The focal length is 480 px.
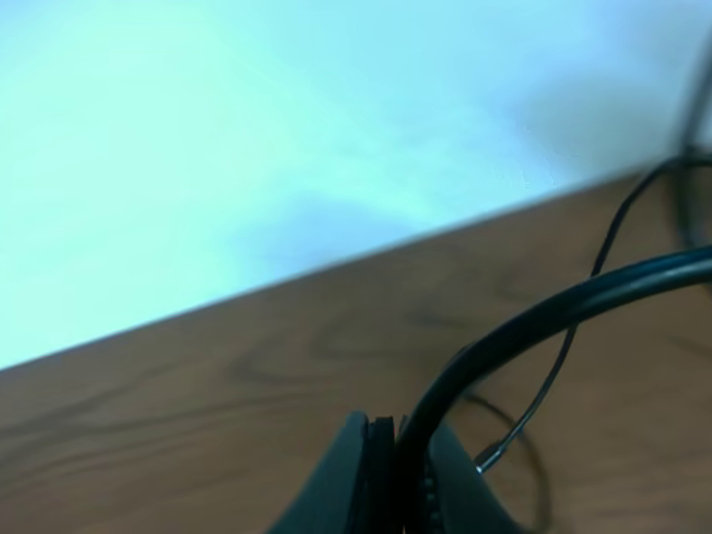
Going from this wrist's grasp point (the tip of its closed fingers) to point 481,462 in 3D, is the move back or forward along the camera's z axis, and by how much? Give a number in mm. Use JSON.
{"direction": "forward", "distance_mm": 317}

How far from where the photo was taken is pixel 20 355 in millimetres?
592

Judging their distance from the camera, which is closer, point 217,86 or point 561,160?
point 217,86

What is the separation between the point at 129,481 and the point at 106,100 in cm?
34.8

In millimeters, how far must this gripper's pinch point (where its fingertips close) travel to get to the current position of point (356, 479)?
29

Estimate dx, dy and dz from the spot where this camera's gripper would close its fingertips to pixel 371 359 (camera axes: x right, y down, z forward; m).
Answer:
(0.010, 0.061, 0.402)

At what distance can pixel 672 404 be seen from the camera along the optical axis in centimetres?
40.0

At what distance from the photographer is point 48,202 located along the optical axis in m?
0.45

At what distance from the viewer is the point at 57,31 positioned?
1.139ft

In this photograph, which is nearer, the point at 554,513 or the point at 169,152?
the point at 554,513

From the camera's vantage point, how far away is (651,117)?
19.78 inches

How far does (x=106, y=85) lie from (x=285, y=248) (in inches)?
9.13

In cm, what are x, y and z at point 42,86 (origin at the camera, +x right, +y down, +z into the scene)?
(-22.9, -13.3, 37.2)

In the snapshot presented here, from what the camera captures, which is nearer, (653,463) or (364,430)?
(364,430)

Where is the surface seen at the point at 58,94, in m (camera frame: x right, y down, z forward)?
(-0.222, -0.130, 0.378)

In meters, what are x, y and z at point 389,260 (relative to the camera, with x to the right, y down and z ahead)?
(0.041, -0.008, 0.571)

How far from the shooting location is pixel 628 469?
37.9 cm

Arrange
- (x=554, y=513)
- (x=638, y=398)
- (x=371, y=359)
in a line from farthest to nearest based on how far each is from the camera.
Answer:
(x=371, y=359) > (x=638, y=398) > (x=554, y=513)

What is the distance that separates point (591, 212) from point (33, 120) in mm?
548

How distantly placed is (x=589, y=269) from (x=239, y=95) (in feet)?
1.27

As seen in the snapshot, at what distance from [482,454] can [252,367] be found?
253 millimetres

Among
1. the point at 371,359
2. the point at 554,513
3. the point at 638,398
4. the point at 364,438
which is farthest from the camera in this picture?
the point at 371,359

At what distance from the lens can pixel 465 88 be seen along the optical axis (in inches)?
17.09

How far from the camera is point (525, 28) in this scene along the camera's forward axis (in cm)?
40.2

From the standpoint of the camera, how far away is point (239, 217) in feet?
1.64

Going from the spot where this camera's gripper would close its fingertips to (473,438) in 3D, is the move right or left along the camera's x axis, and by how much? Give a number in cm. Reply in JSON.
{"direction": "right", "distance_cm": 9.9}

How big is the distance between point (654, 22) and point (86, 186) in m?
0.53
